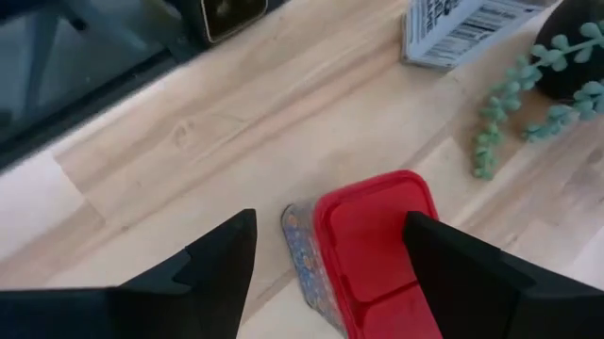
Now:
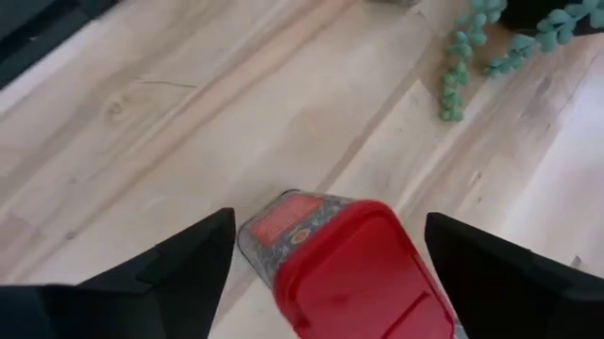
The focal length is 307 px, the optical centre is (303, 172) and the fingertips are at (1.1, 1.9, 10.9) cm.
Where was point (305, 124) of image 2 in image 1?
[336, 164]
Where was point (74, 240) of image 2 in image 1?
[127, 232]
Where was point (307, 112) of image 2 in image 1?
[338, 153]
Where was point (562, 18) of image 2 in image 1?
[598, 89]
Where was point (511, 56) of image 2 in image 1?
[548, 123]
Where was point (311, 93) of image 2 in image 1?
[344, 138]
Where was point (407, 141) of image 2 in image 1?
[435, 192]
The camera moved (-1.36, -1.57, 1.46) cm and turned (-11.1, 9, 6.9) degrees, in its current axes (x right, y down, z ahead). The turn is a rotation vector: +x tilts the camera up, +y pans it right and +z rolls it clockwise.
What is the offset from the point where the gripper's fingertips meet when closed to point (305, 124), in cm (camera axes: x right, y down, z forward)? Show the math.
In image 1: (336, 164)
Lens distortion: small
Corrected for the turn = (336, 164) rotated by (11.1, -9, -6.9) degrees = (283, 103)
Shift in x = 283 - 305 = -22 px
Pixels from centre = 283 - 303 = -20 px
Depth = (focal length * move right - pixels from centre * move ahead) / shift = (307 * (-1.36) - (-20) * 1.46) / (-22) = (-417.52 - (-29.2)) / (-22) = -388.32 / (-22) = 17.7 cm
Right of the camera = (x - centre x) * depth / focal length = (305 - 303) * 17.7 / 307 = 0.1 cm
Down from the camera = (y - centre y) * depth / focal length = (124 - 172) * 17.7 / 307 = -2.8 cm
Offset = (right, down, depth) - fingertips = (0.1, -2.8, 17.7) - (1.1, 1.9, 10.9) = (-1.0, -4.7, 6.8) cm
Is that point where the fingertips would close? no
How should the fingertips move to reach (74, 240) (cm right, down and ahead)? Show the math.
In image 1: (127, 232)
Lens distortion: small
Corrected for the turn = (127, 232) rotated by (11.1, -9, -6.9) degrees = (68, 200)
Shift in y = 200 - 240 = -40 px
Pixels from centre = 200 - 172 = 28 px
Depth = (focal length * move down - pixels from centre * move ahead) / shift = (307 * (-1.57) - 28 * 1.46) / (-40) = (-481.99 - 40.88) / (-40) = -522.87 / (-40) = 13.1 cm
Right of the camera ≈ -9.9 cm
Down from the camera ≈ 3.0 cm
Offset = (right, down, depth) - fingertips = (-9.9, 3.0, 13.1) - (1.1, 1.9, 10.9) = (-11.0, 1.1, 2.2) cm
Is that point where the fingertips would close? no
